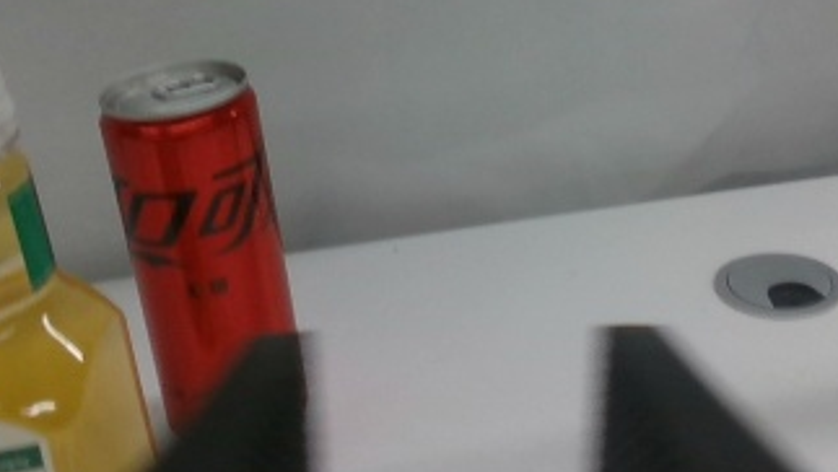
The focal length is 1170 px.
[request] Does the end effector need a leftward or rightward shift to align with the yellow bottle?
[reply] left
[request] How far does the hand have to reach forward to get level with the yellow bottle, in cm? Leave out the unit.
[reply] 13.4
[request] How far do I shift left or right to line up with the red can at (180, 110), in cm? Leave out the unit. Use signs: + is left.
[reply] 9.0
